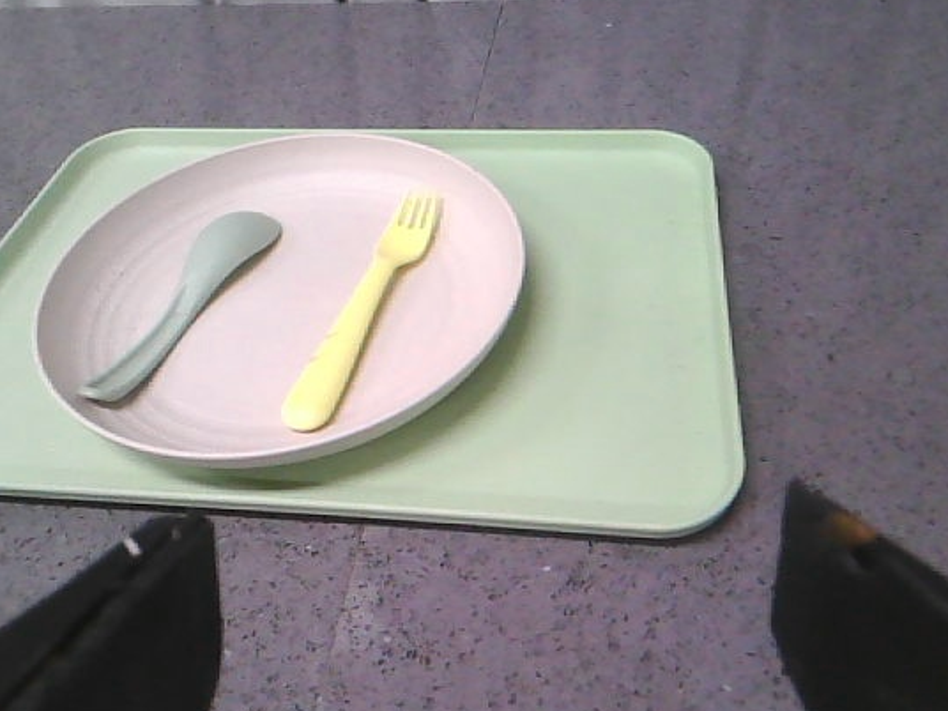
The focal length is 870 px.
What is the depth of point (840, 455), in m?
0.35
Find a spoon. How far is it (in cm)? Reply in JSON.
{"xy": [234, 237], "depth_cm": 44.9}
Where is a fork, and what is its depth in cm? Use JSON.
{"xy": [315, 393], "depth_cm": 37.6}
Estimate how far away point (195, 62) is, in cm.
63.7
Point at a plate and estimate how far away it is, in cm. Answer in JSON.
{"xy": [331, 186], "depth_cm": 48.7}
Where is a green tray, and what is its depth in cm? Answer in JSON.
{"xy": [595, 425], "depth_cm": 36.3}
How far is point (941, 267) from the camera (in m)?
0.42
